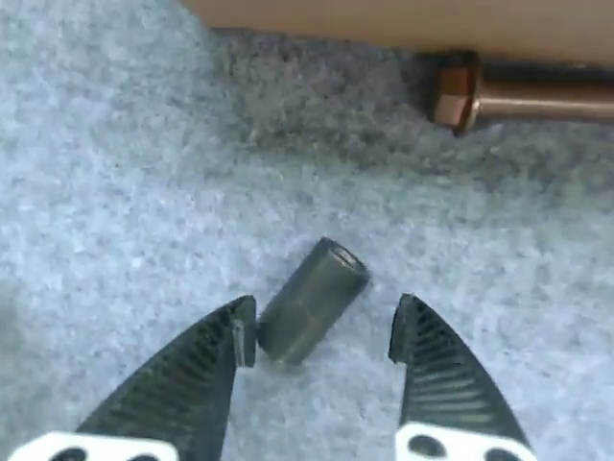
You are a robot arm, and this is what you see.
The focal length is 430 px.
Question: length the short dark sleeve seen at column 312, row 303 please
Give it in millimetres. Use a full sentence.
Answer: The span of the short dark sleeve seen at column 312, row 303 along its longest direction is 40mm.

Question: i need the depth for the short dark sleeve seen at column 312, row 303
Give it in millimetres. Use a full sentence.
Answer: The z-distance from the camera to the short dark sleeve seen at column 312, row 303 is 128mm.

Question: Does the short dark sleeve seen at column 312, row 303 fit in 30mm of space side to side? True or false?
Answer: True

Question: depth from camera for the copper-coloured bolt seen at column 518, row 96
Give it in millimetres. Use a full sentence.
Answer: The copper-coloured bolt seen at column 518, row 96 is at a depth of 118mm.

